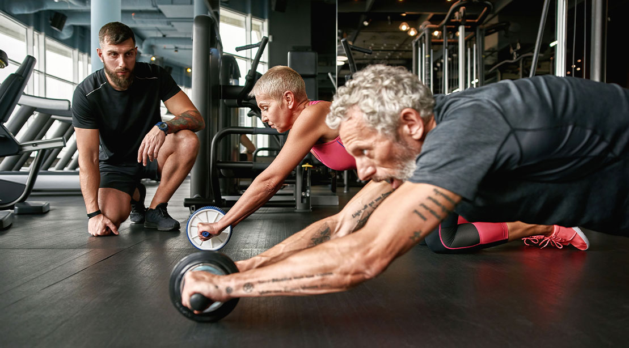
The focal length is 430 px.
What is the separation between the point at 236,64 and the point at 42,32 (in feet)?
25.5

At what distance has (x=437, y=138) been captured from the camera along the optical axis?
72cm

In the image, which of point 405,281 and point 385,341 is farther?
point 405,281

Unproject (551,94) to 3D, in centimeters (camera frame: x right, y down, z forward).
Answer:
(43, -14, 78)

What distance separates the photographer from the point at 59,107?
3.88 m

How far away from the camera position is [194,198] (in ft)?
9.11

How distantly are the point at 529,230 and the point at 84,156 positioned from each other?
207 cm

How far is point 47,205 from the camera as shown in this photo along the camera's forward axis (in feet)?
10.9

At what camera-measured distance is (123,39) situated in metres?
2.12

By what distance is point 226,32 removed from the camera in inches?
172

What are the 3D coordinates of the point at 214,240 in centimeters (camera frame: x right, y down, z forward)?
(-41, 28, 179)

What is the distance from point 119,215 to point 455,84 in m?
8.37

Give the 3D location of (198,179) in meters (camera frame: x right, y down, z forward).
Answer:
(-0.86, 0.04, 3.24)

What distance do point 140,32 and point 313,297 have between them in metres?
12.9

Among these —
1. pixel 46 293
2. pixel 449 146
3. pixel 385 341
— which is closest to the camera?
pixel 449 146

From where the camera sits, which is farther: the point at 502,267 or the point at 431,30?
the point at 431,30

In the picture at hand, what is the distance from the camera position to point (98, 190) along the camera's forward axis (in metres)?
2.32

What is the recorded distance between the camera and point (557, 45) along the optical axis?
242 centimetres

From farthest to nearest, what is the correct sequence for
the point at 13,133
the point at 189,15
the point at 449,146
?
the point at 189,15 → the point at 13,133 → the point at 449,146

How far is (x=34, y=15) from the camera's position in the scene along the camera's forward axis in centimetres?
928

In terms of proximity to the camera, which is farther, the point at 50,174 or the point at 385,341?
the point at 50,174

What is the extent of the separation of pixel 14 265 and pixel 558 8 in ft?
9.29

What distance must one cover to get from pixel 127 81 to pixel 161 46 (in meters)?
12.4
